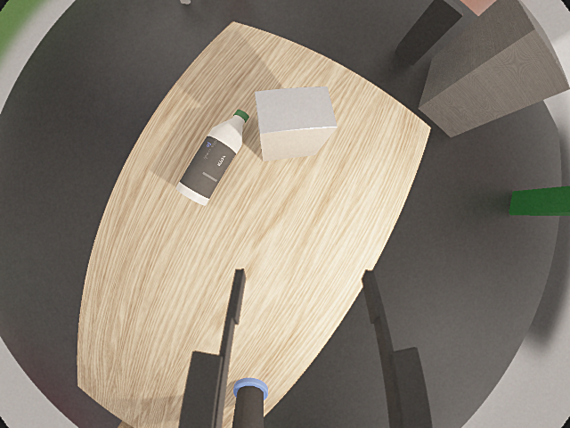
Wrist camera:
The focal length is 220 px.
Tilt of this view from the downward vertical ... 4°
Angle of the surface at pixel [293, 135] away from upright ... 0°
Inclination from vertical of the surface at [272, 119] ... 90°
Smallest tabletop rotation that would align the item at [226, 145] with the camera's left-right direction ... 60°
